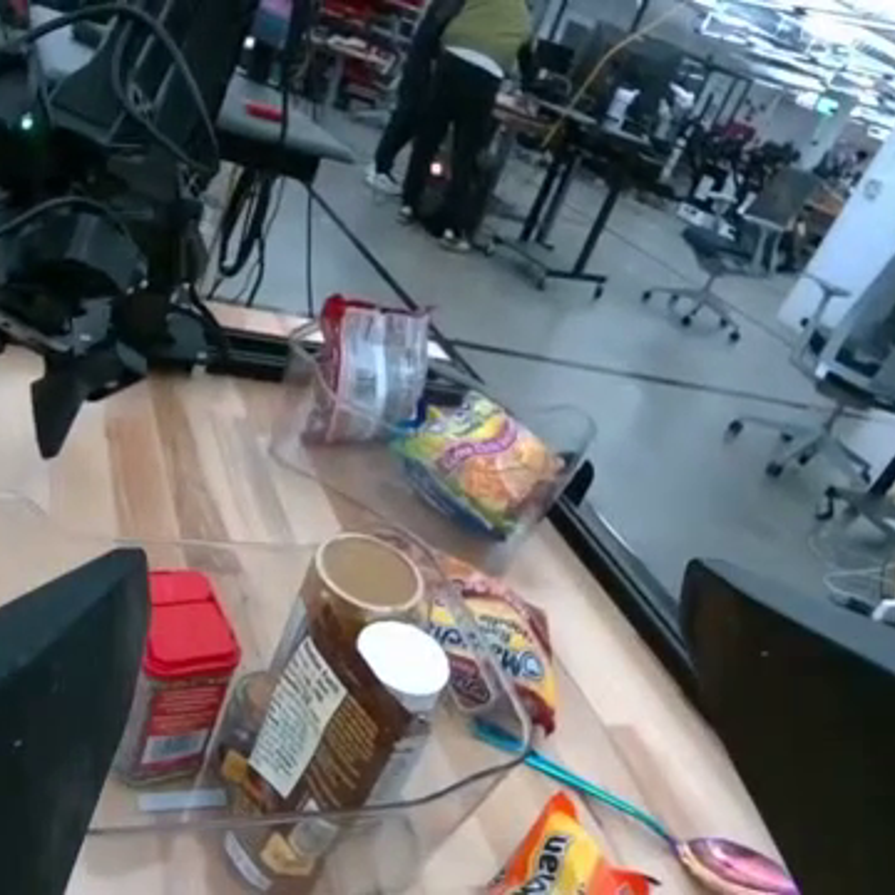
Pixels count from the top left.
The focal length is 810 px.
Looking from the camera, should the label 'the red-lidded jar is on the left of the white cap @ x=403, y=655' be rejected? no
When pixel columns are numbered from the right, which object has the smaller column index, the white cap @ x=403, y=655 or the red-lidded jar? the white cap
